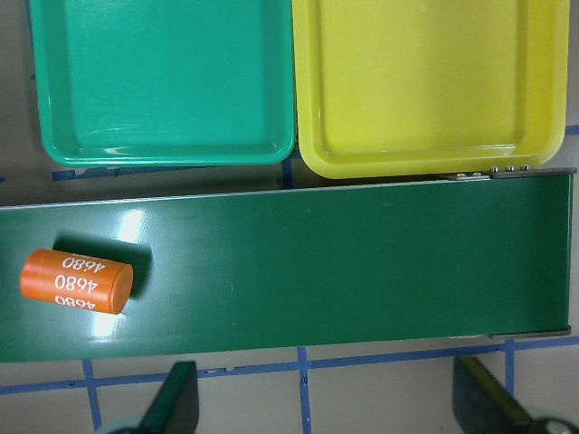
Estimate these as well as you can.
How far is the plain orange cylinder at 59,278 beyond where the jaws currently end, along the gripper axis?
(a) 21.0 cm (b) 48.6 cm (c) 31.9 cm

(a) 21.0 cm

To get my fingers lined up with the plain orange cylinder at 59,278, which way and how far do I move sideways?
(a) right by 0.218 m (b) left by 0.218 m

(b) left by 0.218 m

